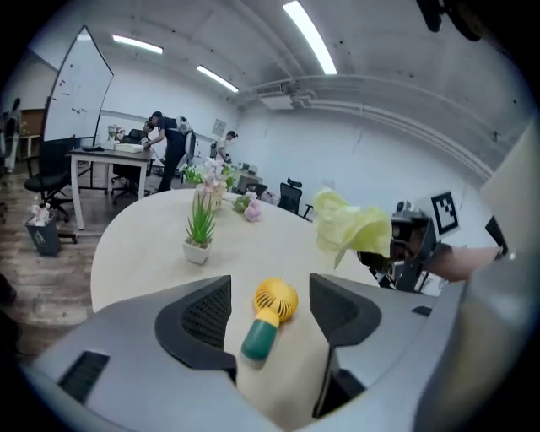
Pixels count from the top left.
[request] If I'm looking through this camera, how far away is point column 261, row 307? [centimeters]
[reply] 18.2 centimeters.
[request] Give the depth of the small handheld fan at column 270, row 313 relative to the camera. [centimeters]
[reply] Its depth is about 16.8 centimeters.
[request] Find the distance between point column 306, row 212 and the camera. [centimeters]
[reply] 253.1 centimeters.
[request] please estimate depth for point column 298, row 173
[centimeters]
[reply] Close to 310.5 centimeters.
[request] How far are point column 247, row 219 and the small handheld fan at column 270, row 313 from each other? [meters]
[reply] About 0.408 meters apart.
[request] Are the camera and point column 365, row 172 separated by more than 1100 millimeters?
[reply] yes
